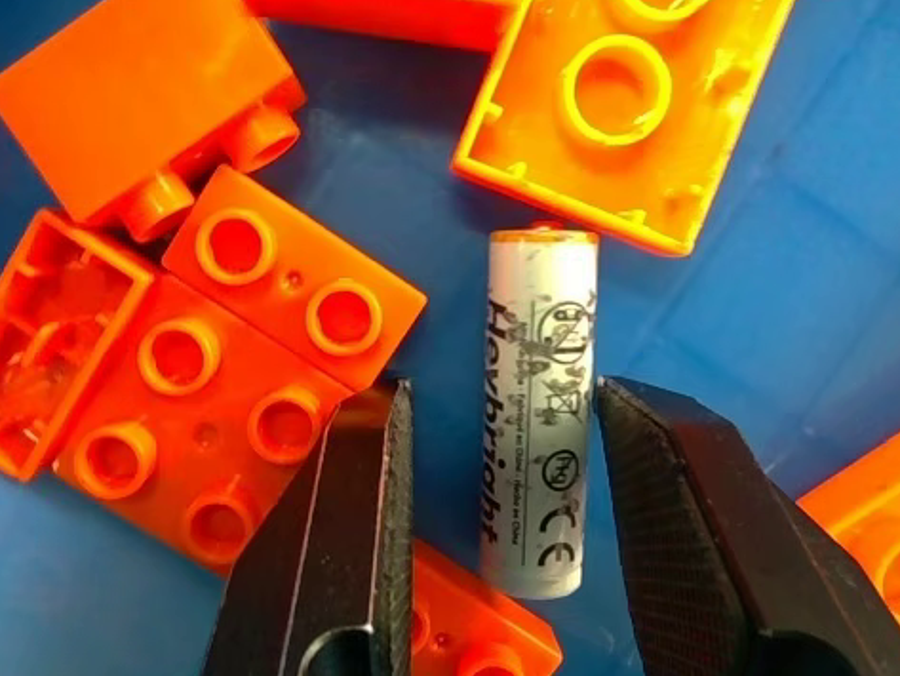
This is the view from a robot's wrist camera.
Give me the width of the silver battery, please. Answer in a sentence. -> In reality, the silver battery is 13 mm wide.
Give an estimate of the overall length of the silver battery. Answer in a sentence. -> Measured along its longest side, the silver battery is about 50 mm.
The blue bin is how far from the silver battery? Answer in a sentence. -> Measured point to point, the silver battery and the blue bin are 53 mm apart.
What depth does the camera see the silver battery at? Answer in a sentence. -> From the viewpoint of this photo, the silver battery is 98 mm away.
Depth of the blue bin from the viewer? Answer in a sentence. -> The blue bin lies at roughly 108 mm from the camera.
